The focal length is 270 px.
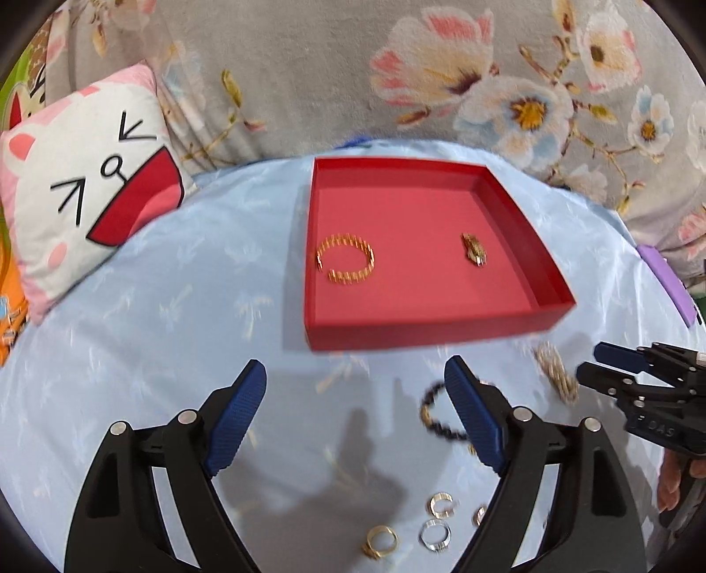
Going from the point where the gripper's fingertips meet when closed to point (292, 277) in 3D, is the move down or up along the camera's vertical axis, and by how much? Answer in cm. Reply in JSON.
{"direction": "up", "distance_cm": 4.4}

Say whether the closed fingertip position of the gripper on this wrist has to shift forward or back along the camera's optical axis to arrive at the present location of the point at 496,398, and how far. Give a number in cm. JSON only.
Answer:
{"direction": "back", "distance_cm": 5.3}

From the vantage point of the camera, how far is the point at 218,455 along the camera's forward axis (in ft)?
0.202

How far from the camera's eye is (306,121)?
37.7 cm

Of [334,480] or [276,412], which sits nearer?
[334,480]

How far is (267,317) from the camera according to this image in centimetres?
23.3

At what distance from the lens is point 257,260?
281 mm

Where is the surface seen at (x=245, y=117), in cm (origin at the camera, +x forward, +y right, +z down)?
(35.8, -17.7, -27.9)

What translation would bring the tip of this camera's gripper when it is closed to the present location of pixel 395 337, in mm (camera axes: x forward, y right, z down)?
(65, 31, 3)

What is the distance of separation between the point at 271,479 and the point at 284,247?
0.230 m

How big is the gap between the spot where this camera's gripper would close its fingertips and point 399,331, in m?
0.067

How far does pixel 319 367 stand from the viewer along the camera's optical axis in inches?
7.94

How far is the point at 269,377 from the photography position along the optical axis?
0.192 m

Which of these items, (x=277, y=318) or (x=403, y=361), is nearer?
(x=403, y=361)

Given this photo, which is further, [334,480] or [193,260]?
[193,260]

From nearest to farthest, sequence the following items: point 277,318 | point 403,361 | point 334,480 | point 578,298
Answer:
1. point 334,480
2. point 403,361
3. point 277,318
4. point 578,298

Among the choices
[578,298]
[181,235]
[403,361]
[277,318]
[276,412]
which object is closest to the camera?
[276,412]

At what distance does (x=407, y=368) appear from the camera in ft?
0.666

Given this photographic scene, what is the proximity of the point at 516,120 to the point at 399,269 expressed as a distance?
1.110ft

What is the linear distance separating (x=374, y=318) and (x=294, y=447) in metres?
0.126

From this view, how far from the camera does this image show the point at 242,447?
0.493ft

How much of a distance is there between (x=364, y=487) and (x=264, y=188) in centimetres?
37.8

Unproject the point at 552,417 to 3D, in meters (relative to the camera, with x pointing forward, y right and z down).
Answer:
(0.163, 0.169, 0.111)

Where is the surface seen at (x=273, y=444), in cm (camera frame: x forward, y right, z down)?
(15.6, -5.4, 10.7)

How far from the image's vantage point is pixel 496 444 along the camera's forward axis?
2.43 inches

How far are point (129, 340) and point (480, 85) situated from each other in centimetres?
55.2
